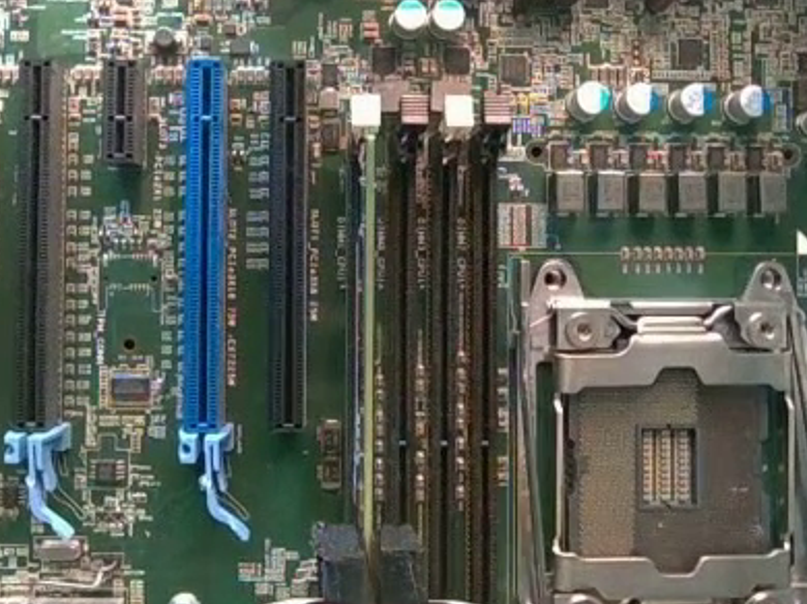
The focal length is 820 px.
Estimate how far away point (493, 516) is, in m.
0.202
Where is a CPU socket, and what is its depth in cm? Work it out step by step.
Position in the image: (669, 454)
Edge pixels: (518, 461), (799, 467)
Apparent size = sqrt((799 - 518)^2 + (467 - 461)^2) = 281 px
Actual size: about 7.2 cm
Depth = focal length * actual size / apparent size = 820 * 7.2 / 281 = 21.0 cm
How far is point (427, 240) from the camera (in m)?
0.206
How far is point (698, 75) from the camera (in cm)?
21.1
